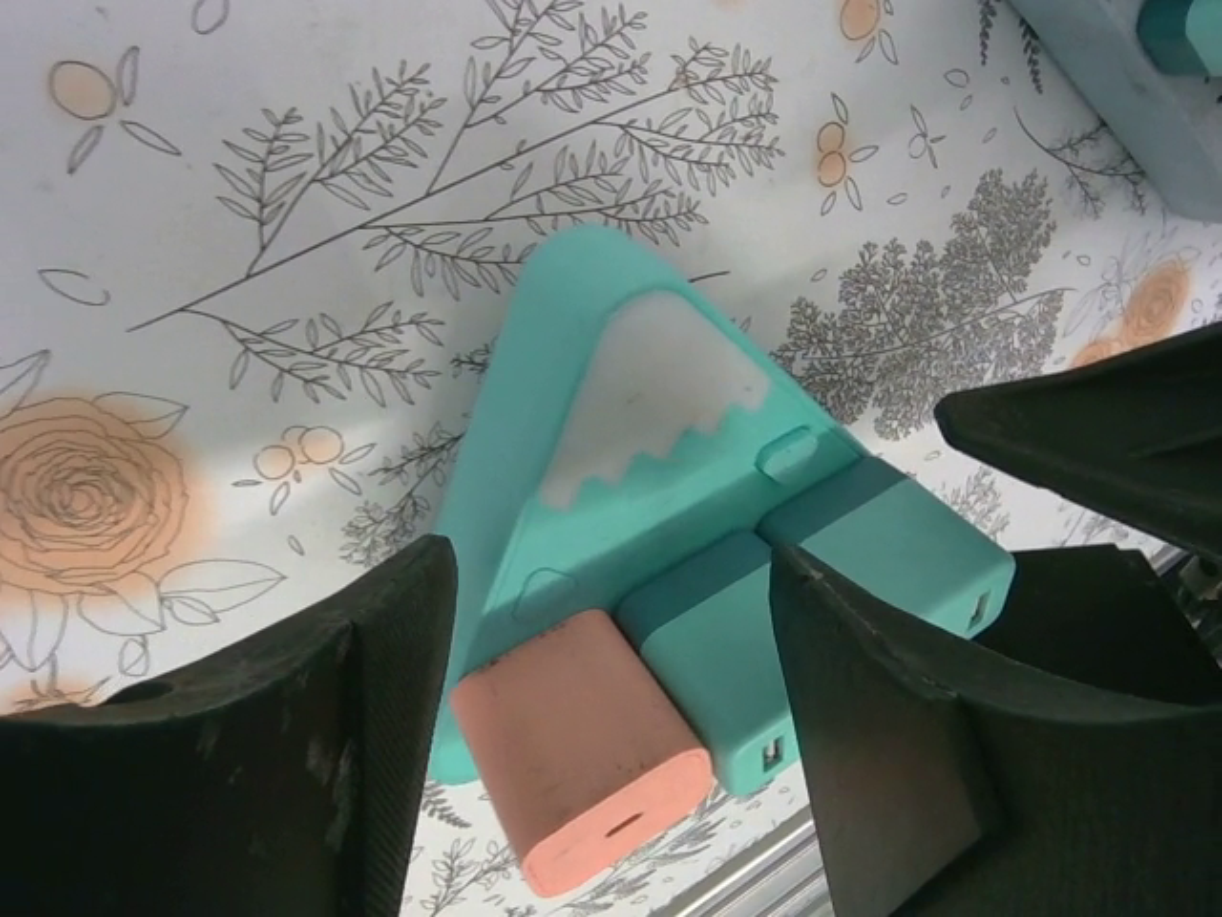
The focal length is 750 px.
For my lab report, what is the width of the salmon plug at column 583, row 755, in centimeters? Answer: 4.0
